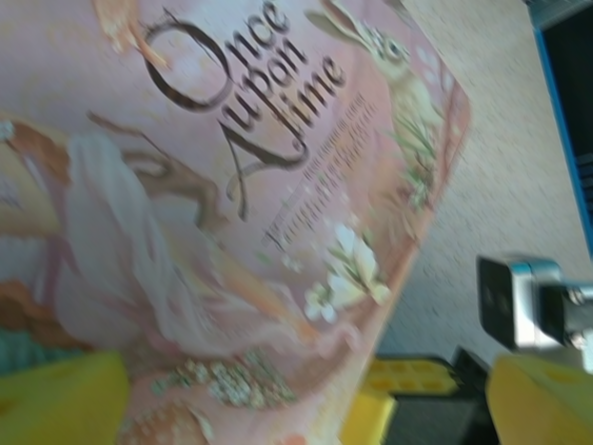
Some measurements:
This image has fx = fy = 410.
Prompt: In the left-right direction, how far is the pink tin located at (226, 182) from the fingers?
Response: I'd say 24 mm to the left.

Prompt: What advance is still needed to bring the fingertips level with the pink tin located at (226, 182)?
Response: About 48 mm, forward only.

